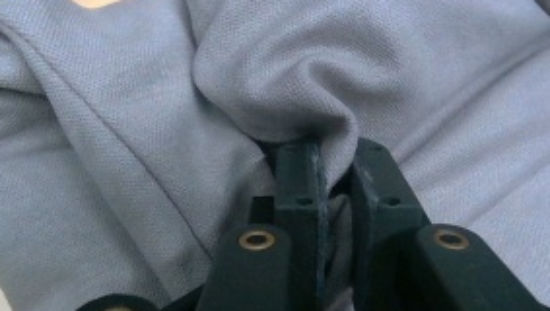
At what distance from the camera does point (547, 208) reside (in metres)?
0.101

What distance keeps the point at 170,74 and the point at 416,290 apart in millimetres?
71

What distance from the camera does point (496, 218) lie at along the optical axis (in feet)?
0.329

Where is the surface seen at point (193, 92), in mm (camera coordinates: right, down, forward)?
(-19, -15, 101)

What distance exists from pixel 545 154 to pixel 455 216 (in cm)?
3.2

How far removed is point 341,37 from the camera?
0.095m

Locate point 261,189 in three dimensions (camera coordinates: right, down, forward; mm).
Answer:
(-3, 8, 96)

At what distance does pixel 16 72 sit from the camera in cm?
9.3

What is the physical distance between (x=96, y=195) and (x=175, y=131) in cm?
2.3

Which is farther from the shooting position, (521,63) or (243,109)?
(521,63)

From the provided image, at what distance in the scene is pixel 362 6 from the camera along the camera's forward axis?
0.310ft

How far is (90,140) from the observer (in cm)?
8.9

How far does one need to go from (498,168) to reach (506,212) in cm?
1.1

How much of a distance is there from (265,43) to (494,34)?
69 mm

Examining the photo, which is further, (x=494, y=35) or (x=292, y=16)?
(x=494, y=35)

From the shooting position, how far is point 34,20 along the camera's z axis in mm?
93

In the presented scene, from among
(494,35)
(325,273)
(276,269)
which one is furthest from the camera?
(494,35)

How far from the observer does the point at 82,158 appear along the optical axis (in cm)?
9.0

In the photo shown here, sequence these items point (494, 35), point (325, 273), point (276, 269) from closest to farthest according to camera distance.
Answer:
point (276, 269) < point (325, 273) < point (494, 35)

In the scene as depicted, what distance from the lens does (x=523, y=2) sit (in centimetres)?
12.9

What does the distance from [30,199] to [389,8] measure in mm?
91

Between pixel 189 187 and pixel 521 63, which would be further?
pixel 521 63

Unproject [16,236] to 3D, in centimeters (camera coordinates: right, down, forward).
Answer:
(-5.4, 1.7, 8.9)
